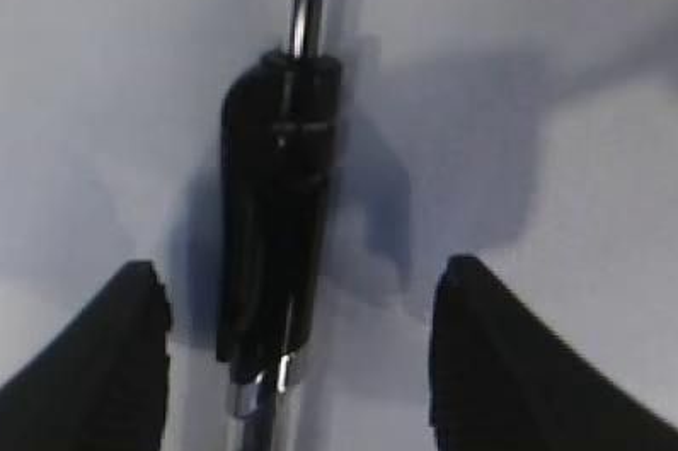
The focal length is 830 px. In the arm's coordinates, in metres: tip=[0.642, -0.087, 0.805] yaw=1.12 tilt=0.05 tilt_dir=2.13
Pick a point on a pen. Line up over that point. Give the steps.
Pen: at (278, 121)
Where the gripper would land: (295, 282)
Gap right in the picture: about -0.003 m
Gap up in the picture: about 0.025 m
Picture right, in the arm's axes = (cos(yaw), sin(yaw)) = (cos(1.12), sin(1.12)) = (0.436, 0.900)
Picture up, in the arm's axes = (-sin(yaw), cos(yaw)) = (-0.900, 0.436)
Move = gap right * picture right + gap up * picture up = -0.003 * (0.436, 0.900) + 0.025 * (-0.900, 0.436) = (-0.024, 0.008) m
Target = tip + move = (0.642, -0.087) + (-0.024, 0.008) = (0.618, -0.079) m
Length of the move = sqrt((-0.024)^2 + 0.008^2) = 0.025 m
Lined up already (within 0.02 m)? 0.025 >= 0.02, so no
